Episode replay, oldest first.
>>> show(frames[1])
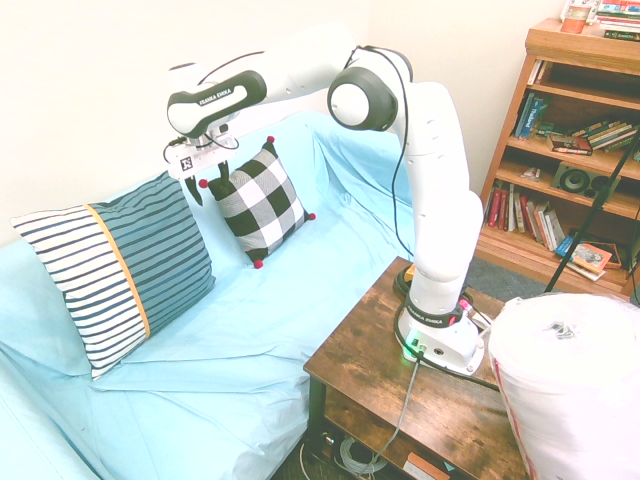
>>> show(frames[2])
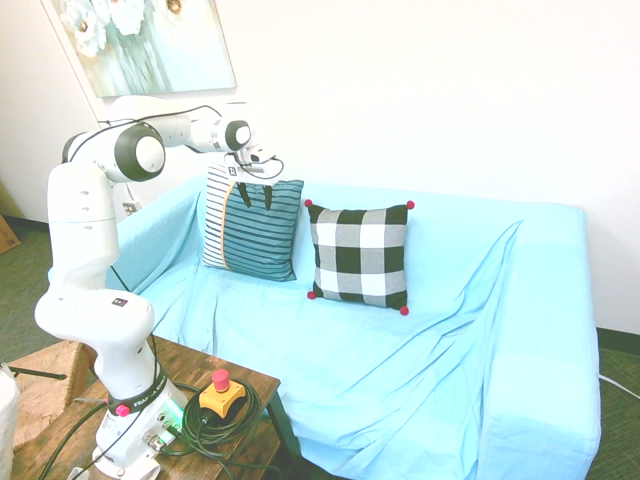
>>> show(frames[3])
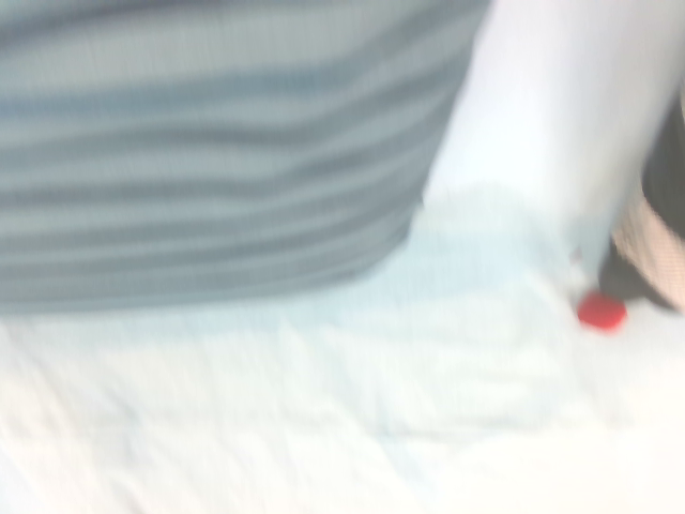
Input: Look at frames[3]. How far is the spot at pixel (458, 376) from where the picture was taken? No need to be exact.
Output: 51 centimetres
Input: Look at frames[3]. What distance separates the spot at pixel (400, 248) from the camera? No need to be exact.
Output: 50 centimetres
